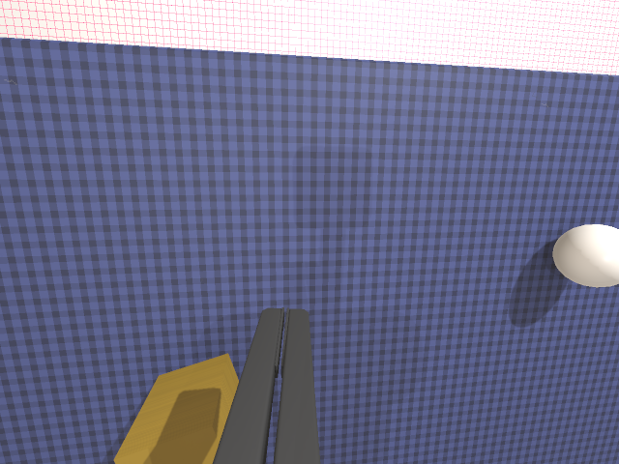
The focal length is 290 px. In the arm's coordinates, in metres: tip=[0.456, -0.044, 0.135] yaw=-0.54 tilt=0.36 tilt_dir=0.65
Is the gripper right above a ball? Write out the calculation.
Ball: at (589, 255)
Going straight down, the gripper lands at: (278, 255)
Error right in the picture ≈ 0.181 m
Error up in the picture ≈ 0.008 m
Picture right, in the arm's axes = (cos(yaw), sin(yaw)) = (cos(-0.54), sin(-0.54)) = (0.858, -0.514)
Picture up, in the arm's axes = (-sin(yaw), cos(yaw)) = (0.514, 0.858)
Move = error right · picture right + error up · picture up = 0.181 · (0.858, -0.514) + 0.008 · (0.514, 0.858) = (0.159, -0.086) m
Goal = tip + move = (0.456, -0.044) + (0.159, -0.086) = (0.615, -0.130) m
Distance to move = √(0.159² + (-0.086)²) = 0.181 m
Lined up (within 0.02 m)? 0.181 ≥ 0.02, so no
